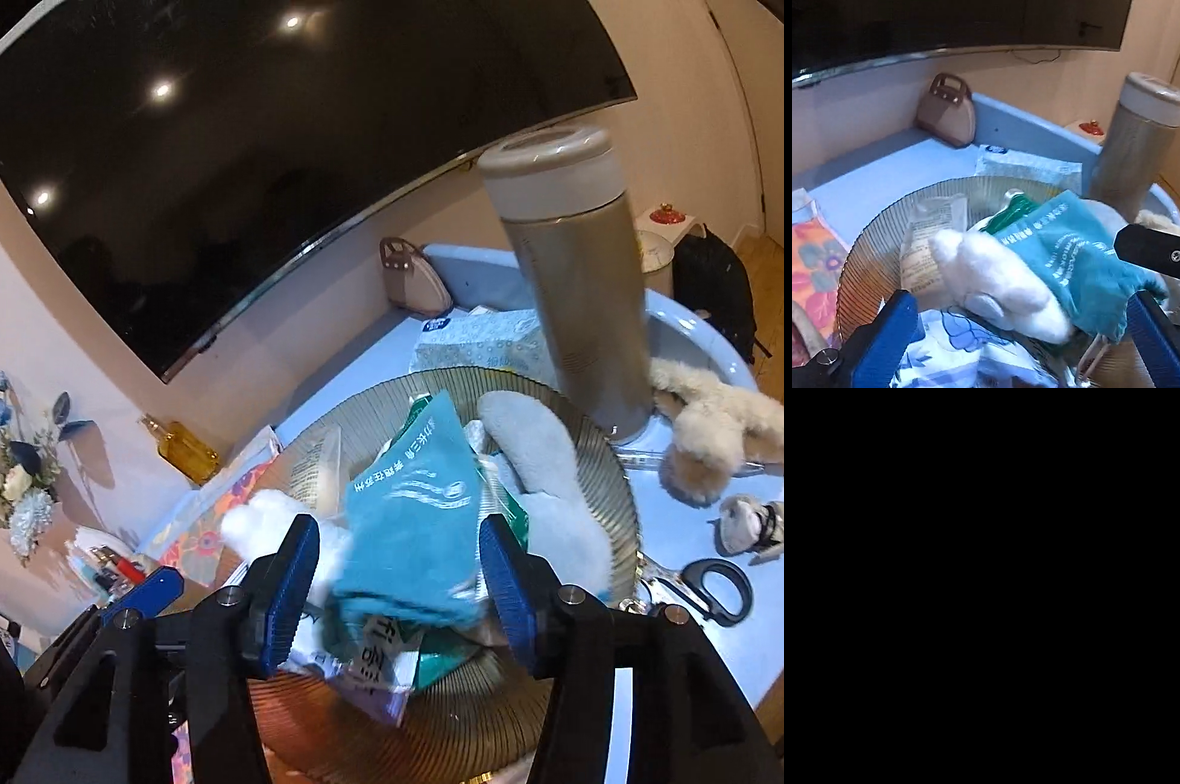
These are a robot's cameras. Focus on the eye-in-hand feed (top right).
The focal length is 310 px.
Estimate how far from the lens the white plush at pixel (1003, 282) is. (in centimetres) It's about 15.4 centimetres away.
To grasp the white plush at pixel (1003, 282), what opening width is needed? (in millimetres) That'd be about 38 millimetres.
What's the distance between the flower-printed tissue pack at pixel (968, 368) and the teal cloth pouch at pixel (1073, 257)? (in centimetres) Close to 11.2 centimetres.
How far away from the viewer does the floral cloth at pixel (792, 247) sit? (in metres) Maybe 0.257 metres.
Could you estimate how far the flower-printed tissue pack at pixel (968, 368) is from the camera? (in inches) 5.5 inches, roughly.
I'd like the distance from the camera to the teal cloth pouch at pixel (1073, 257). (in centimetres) 21.8 centimetres or so.
